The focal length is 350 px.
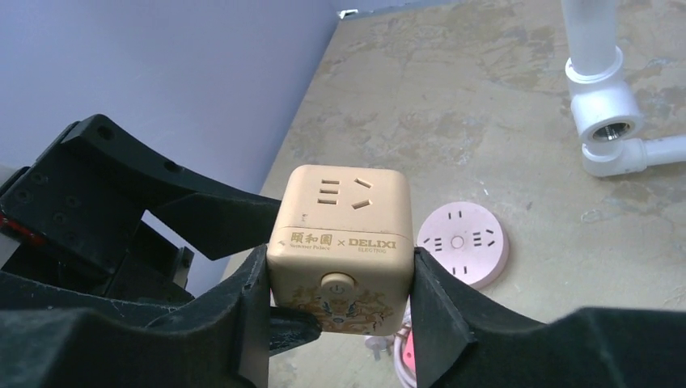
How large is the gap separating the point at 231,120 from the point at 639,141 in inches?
23.55

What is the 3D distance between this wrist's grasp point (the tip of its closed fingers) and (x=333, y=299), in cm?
2.3

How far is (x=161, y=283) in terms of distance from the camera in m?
0.175

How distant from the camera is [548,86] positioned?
1.440 feet

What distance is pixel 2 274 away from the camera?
0.108 m

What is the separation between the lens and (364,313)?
5.27 inches

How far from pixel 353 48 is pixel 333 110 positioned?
142mm

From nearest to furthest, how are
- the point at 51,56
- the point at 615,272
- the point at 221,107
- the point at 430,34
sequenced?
the point at 615,272, the point at 51,56, the point at 430,34, the point at 221,107

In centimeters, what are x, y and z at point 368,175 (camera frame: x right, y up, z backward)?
(0.8, 1.0, -14.8)

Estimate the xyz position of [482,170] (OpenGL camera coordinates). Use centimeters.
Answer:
(17.0, 3.6, -44.7)

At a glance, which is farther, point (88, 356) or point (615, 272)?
point (615, 272)

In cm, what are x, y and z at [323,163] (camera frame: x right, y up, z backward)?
(-4.5, 6.2, -61.5)

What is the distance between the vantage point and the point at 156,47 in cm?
53.7

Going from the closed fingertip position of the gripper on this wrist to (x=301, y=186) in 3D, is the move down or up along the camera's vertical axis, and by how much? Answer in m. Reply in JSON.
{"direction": "up", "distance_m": 0.031}

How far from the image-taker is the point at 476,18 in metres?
0.546

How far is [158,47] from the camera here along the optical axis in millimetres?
538

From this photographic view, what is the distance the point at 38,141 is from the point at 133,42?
0.617 ft

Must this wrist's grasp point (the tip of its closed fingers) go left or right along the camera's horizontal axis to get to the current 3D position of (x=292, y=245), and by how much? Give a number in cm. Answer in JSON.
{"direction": "left", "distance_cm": 1.8}

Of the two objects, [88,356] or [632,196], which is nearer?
[88,356]

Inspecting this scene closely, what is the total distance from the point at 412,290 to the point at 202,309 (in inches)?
2.11

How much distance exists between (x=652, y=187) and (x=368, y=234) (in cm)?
36.2

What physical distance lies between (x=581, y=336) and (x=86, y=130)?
0.189m

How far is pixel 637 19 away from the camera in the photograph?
40.9 cm

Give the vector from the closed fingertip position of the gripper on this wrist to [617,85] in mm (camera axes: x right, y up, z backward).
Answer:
(188, 105, -92)

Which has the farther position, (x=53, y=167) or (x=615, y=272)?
(x=615, y=272)

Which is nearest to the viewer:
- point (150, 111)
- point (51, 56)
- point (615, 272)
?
point (615, 272)

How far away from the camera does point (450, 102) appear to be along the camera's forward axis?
0.514 metres
